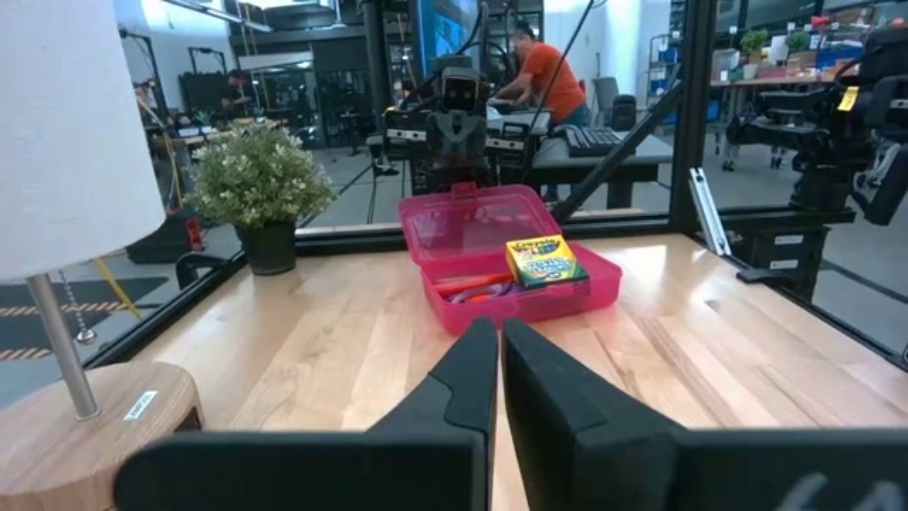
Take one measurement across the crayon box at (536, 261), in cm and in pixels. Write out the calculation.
Actual span ≈ 7.6 cm
Opposite edges: (509, 267), (574, 255)
Span in the image = √((574 − 509)² + (267 − 255)²) = 66 px
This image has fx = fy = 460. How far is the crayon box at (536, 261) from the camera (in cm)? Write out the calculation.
Distance from the camera = focal length × actual span / span in the image = 460 × 7.6 / 66 = 53.0 cm
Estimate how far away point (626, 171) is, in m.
1.076
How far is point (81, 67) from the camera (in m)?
0.241
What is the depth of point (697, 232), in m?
0.733
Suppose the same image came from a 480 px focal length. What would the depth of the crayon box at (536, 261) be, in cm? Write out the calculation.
Distance from the camera = focal length × actual span / span in the image = 480 × 7.6 / 66 = 55.3 cm
